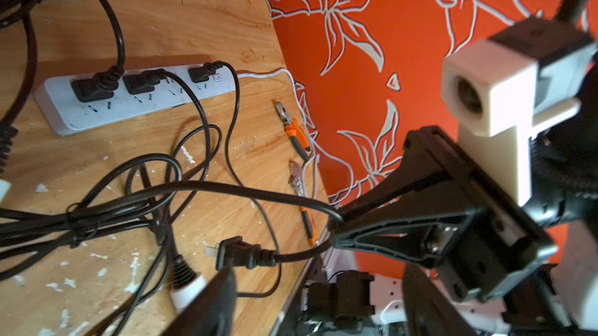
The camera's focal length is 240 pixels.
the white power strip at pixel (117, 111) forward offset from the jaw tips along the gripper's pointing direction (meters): 0.159
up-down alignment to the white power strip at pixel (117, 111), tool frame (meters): up by 0.006
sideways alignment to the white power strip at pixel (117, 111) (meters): left by 0.194
